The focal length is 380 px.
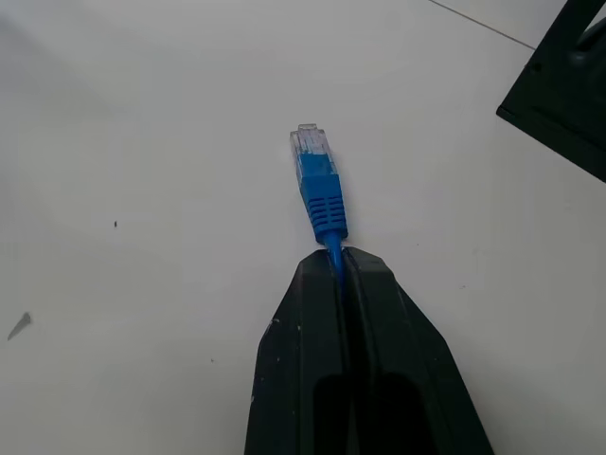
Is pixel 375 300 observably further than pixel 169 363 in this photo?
No

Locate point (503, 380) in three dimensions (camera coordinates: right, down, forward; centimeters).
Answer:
(5.3, 4.0, 9.6)

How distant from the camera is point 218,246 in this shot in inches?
4.34

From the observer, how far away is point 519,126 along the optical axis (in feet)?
0.49

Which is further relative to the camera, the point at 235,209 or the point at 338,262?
the point at 235,209

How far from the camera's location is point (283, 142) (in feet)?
0.45

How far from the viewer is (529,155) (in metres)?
0.15

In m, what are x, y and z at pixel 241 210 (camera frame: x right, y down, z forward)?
(-0.018, -0.005, 0.118)

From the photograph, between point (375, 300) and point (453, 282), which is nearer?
point (375, 300)

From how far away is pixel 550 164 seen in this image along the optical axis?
147 mm

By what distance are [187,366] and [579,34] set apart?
0.16 metres

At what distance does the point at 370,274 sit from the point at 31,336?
8.7 cm

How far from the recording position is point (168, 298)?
0.10m

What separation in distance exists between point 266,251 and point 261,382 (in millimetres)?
53

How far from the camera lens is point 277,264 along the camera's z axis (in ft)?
0.35

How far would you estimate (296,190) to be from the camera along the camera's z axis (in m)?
0.12
